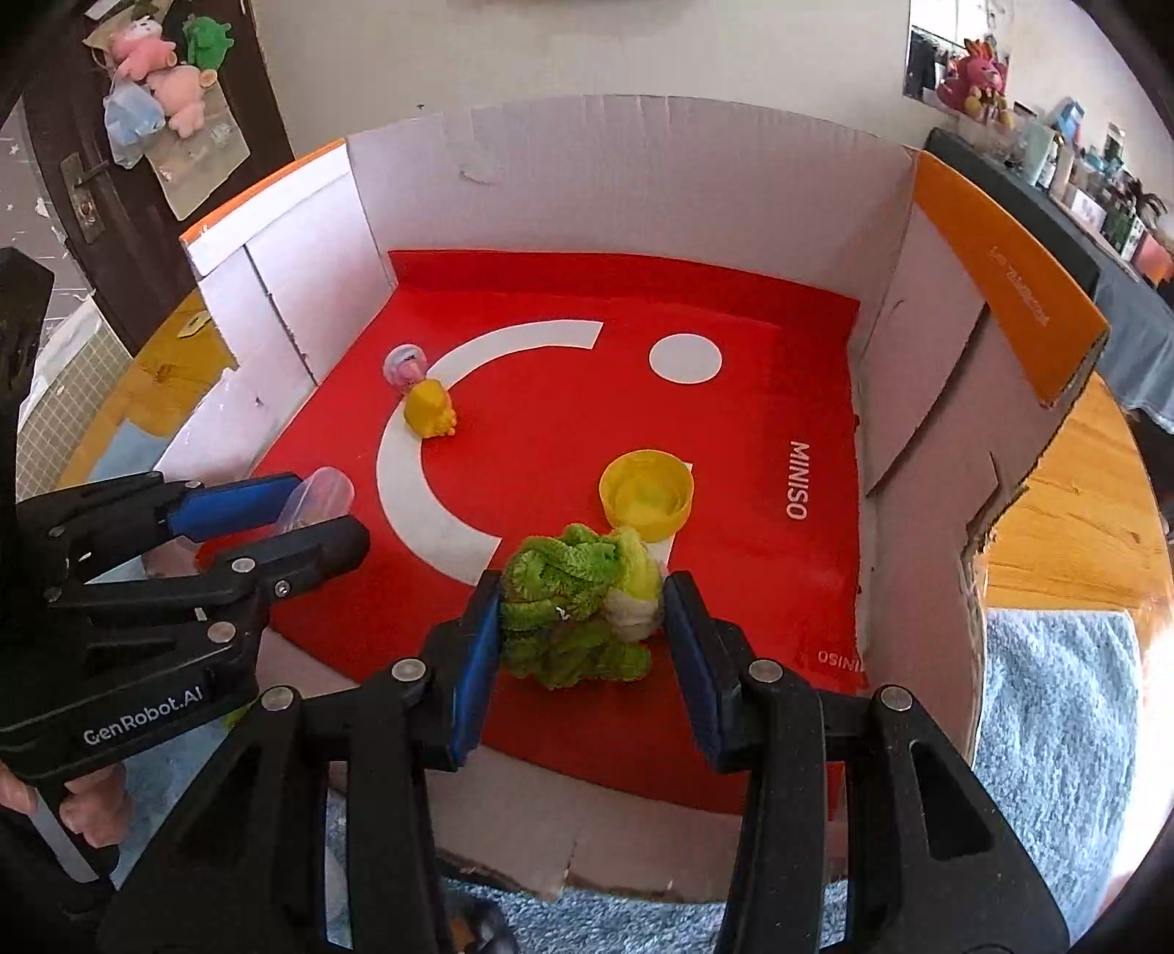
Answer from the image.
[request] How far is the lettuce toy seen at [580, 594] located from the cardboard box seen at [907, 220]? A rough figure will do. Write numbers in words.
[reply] One hundred eighty-six millimetres
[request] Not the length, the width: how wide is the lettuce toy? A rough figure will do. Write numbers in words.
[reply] Thirty-nine millimetres
